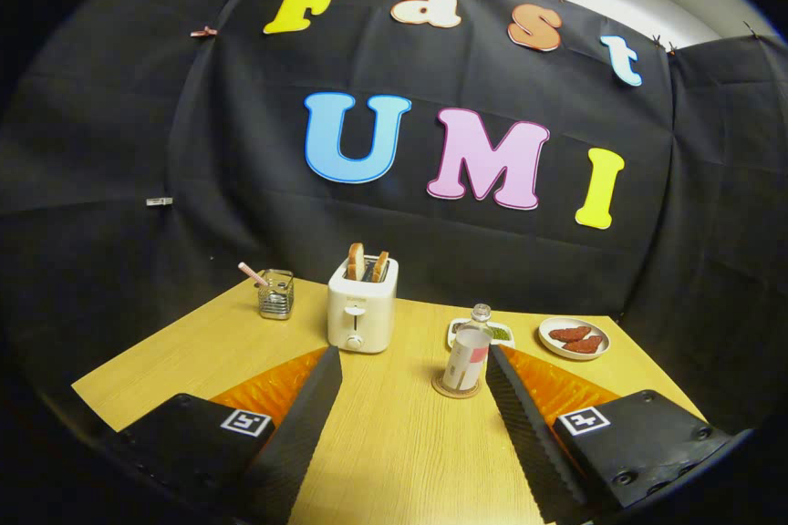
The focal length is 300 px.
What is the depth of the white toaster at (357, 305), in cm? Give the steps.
Actual size ~ 12.4 cm
Edge pixels: (327, 305), (394, 305)
Apparent size = 394 - 327 = 67 px
Depth = focal length * actual size / apparent size = 300 * 12.4 / 67 = 55.5 cm
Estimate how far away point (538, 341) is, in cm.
66.1
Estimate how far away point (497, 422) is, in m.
0.377
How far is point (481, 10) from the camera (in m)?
0.760
